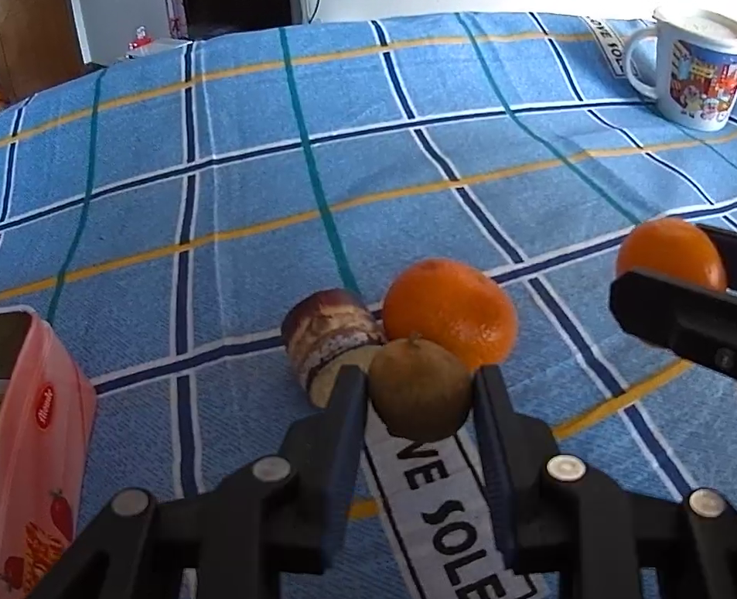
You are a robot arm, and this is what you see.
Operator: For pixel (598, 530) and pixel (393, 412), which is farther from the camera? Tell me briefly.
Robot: The more distant is pixel (393, 412).
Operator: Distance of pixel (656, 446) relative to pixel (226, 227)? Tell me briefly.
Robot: My estimate is 226 mm.
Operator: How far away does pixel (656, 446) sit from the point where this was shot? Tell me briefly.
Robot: 139 mm.
